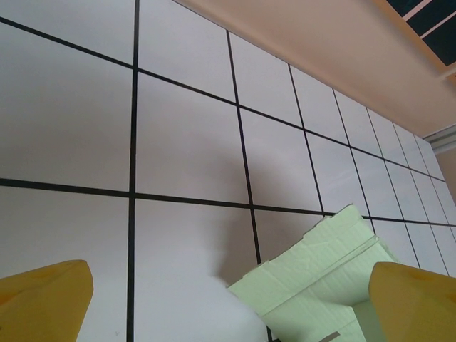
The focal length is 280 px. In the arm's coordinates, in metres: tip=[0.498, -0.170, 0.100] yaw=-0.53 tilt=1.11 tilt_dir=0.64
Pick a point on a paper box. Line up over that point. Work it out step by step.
Paper box: pixel (320, 264)
Where the gripper would land: (132, 295)
Offset right in the picture: about 0.100 m
Offset up in the picture: about 0.020 m
Picture right, in the arm's axes = (cos(yaw), sin(yaw)) = (cos(-0.53), sin(-0.53)) = (0.863, -0.506)
Picture up, in the arm's axes = (-sin(yaw), cos(yaw)) = (0.506, 0.863)
Move = offset right * picture right + offset up * picture up = 0.100 * (0.863, -0.506) + 0.020 * (0.506, 0.863) = (0.096, -0.033) m
Target = tip + move = (0.498, -0.170) + (0.096, -0.033) = (0.594, -0.203) m
Distance to move = sqrt(0.096^2 + (-0.033)^2) = 0.102 m
Lined up before the move (within 0.02 m)? 0.102 >= 0.02, so no
